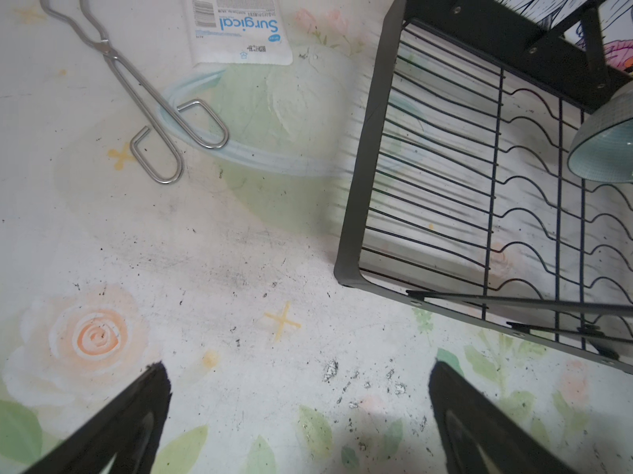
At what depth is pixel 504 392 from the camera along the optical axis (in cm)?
28.7

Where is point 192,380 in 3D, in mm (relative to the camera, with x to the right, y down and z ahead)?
(-97, 104, 205)

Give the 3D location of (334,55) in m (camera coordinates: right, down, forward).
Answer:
(0.018, -0.183, 0.282)

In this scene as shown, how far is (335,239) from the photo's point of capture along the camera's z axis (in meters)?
0.26

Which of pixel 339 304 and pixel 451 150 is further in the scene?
pixel 451 150

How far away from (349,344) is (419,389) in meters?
0.08

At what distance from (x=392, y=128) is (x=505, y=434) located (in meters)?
0.27

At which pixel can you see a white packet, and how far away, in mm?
[240,31], 249 mm

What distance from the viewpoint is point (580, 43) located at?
10.88 inches

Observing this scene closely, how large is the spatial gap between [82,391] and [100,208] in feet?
0.41

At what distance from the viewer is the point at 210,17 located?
24.2cm

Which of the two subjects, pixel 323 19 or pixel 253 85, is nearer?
pixel 253 85

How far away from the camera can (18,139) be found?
0.19 meters

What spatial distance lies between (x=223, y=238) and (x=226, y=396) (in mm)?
118

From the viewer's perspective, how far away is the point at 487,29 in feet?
0.93

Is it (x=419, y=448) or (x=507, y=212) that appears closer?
(x=419, y=448)

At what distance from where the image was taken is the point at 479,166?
0.31 meters

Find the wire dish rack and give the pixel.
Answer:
(368, 164)

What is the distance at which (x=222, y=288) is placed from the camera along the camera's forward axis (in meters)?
0.22
